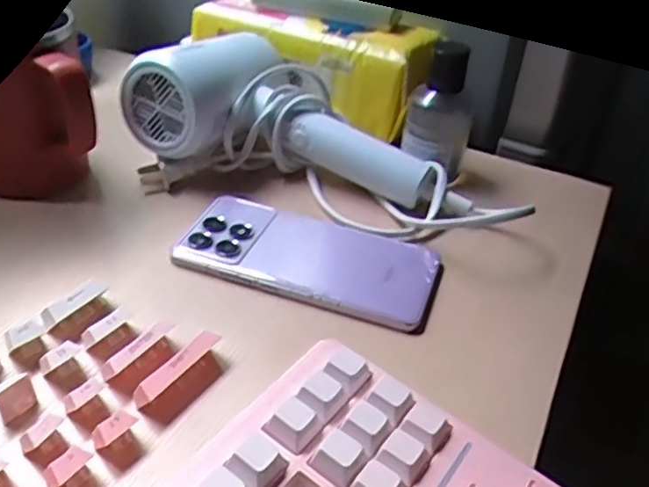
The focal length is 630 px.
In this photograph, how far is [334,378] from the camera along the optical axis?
273 millimetres

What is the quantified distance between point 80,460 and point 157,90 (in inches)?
9.88

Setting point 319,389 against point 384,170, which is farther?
point 384,170

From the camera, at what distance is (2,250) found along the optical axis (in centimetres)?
39.3

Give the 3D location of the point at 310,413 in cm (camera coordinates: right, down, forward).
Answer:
(-0.6, 7.0, 25.9)

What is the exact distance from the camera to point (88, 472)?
0.269m

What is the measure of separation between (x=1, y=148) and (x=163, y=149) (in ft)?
0.330

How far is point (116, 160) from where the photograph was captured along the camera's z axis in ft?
1.509

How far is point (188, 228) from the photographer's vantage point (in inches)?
15.82

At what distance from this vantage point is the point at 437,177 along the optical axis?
16.83 inches

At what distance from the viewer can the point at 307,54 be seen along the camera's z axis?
0.489 meters

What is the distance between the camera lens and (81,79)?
1.223 feet

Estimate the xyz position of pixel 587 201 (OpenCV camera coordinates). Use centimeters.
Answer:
(22.5, -3.6, 53.8)

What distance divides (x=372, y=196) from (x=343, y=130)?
53 mm

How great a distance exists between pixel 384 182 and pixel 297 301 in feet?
0.407

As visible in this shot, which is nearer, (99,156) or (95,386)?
(95,386)

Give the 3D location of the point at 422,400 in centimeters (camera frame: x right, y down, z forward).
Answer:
(4.4, 7.0, 28.1)

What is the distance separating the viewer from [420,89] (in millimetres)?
447

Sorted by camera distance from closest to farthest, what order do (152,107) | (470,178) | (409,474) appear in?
1. (409,474)
2. (152,107)
3. (470,178)

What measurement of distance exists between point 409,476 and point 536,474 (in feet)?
0.185

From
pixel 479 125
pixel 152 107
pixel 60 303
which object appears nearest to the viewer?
pixel 60 303

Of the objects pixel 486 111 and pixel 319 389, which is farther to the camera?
pixel 486 111

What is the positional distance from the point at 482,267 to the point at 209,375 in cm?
19.2
